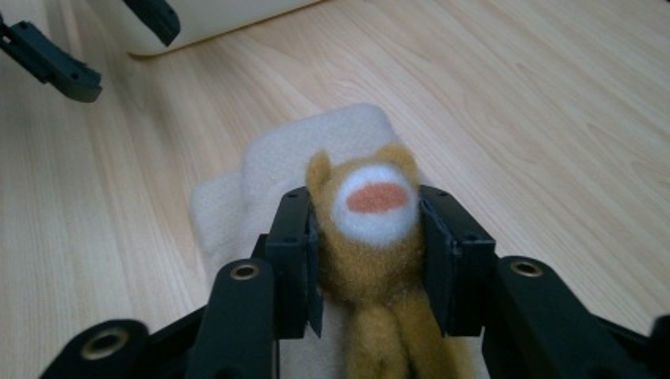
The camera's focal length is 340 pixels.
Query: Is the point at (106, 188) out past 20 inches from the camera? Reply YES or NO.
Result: NO
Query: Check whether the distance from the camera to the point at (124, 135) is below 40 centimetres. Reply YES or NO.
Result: YES
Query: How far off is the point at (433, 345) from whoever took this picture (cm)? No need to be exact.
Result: 8 centimetres
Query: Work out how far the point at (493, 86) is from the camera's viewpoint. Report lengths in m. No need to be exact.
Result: 0.28 metres
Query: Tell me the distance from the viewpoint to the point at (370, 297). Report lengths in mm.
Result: 85 millimetres
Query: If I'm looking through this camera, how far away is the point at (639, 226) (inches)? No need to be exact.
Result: 9 inches
